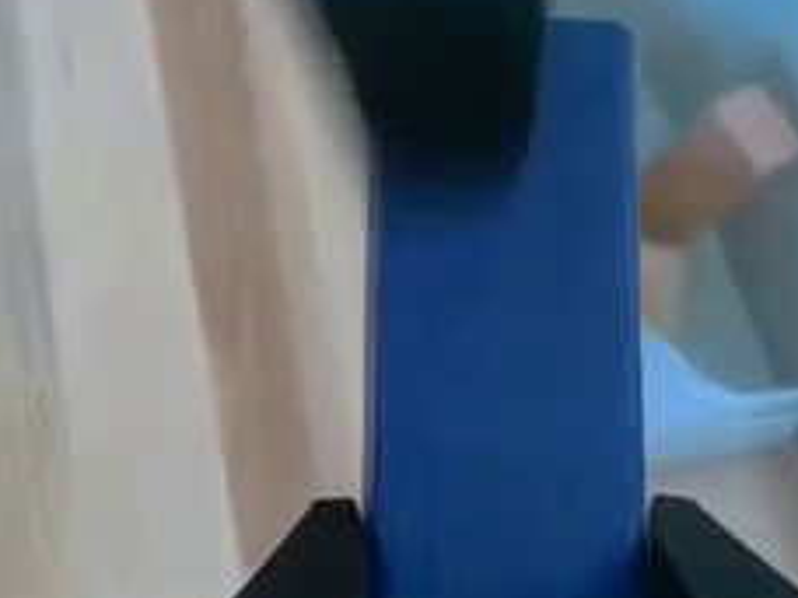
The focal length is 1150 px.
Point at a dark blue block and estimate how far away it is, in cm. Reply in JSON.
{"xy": [509, 396], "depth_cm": 10.0}
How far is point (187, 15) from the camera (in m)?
0.389
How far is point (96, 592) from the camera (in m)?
0.290
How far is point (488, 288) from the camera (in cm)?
10.3
